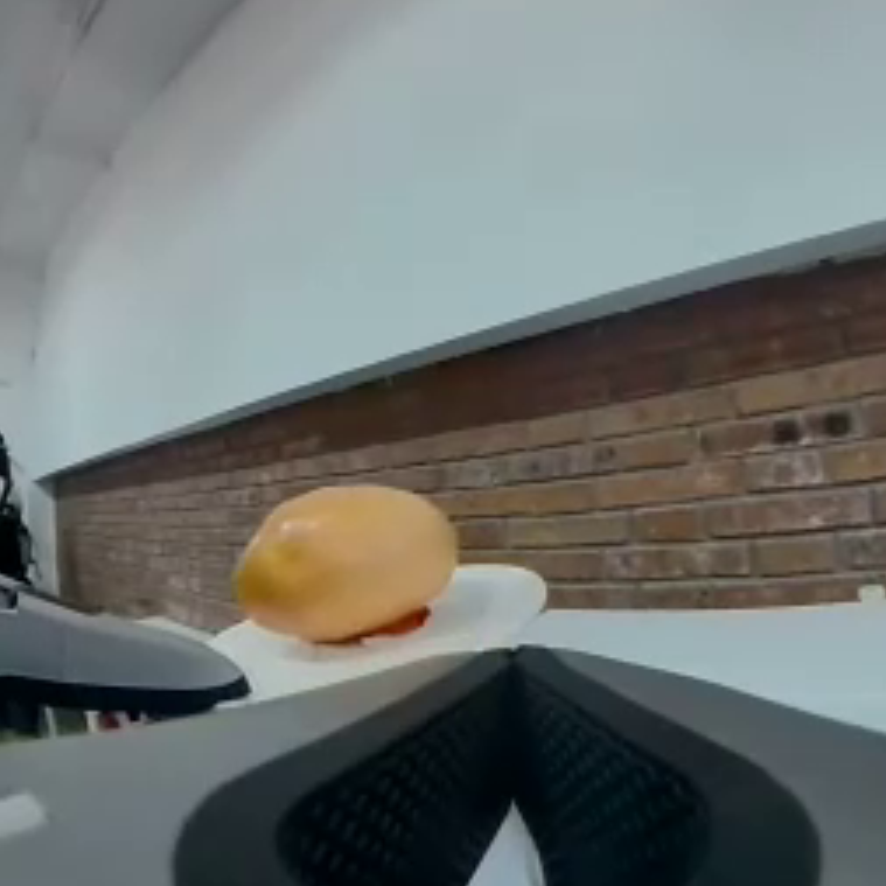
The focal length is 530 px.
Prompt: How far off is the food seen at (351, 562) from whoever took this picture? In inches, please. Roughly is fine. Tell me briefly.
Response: Measured from the camera, the food seen at (351, 562) is 8 inches away.

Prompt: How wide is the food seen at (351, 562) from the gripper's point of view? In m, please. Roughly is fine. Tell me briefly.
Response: Measured across, the food seen at (351, 562) comes to 0.06 metres.

